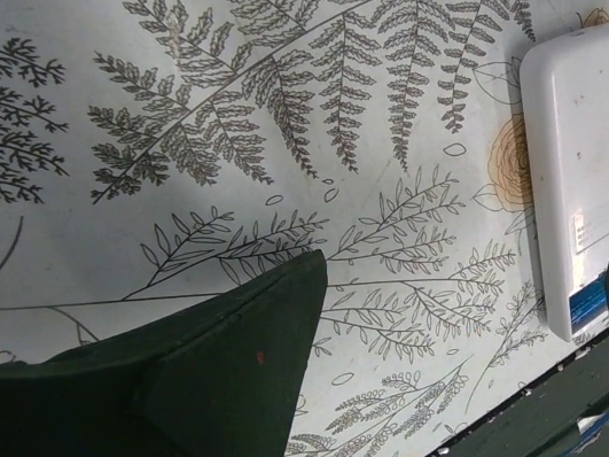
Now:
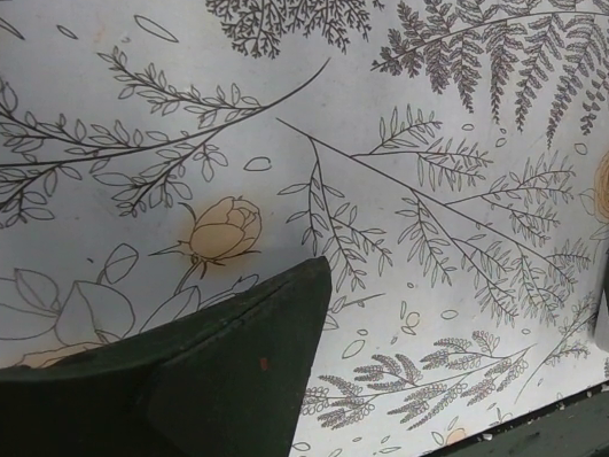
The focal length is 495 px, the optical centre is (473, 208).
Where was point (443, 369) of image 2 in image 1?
[358, 424]
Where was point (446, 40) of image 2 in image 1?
[189, 121]
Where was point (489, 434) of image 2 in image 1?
[444, 448]
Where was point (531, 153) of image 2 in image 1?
[382, 186]
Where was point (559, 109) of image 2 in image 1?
[403, 122]
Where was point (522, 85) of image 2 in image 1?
[333, 120]
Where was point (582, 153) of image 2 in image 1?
[458, 153]
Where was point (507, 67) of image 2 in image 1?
[300, 109]
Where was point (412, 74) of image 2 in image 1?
[158, 180]
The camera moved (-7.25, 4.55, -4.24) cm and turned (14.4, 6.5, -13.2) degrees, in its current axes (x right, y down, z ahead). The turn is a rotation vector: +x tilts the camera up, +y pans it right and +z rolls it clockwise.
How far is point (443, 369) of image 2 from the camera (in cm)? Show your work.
Match in image 1: (358, 424)
Lens distortion: small
Corrected for the turn = (358, 424) rotated by (-14.4, -6.5, 13.2) degrees = (201, 559)
Disparity in x = 201 - 443 = -242 px
Pixels from centre = 201 - 473 = -272 px
Depth = (focal length * move right - pixels from centre * move ahead) / disparity = (495 * (-7.25) - (-272) * (-4.24)) / (-242) = (-3588.75 - 1153.28) / (-242) = -4742.03 / (-242) = 19.6 cm
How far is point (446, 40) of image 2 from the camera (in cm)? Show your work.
Match in image 1: (189, 121)
Lens distortion: small
Corrected for the turn = (189, 121) rotated by (-14.4, -6.5, 13.2) degrees = (134, 172)
Disparity in x = 134 - 446 = -312 px
Pixels from centre = 134 - 473 = -339 px
Depth = (focal length * move right - pixels from centre * move ahead) / disparity = (495 * (-7.25) - (-339) * (-4.24)) / (-312) = (-3588.75 - 1437.36) / (-312) = -5026.11 / (-312) = 16.1 cm
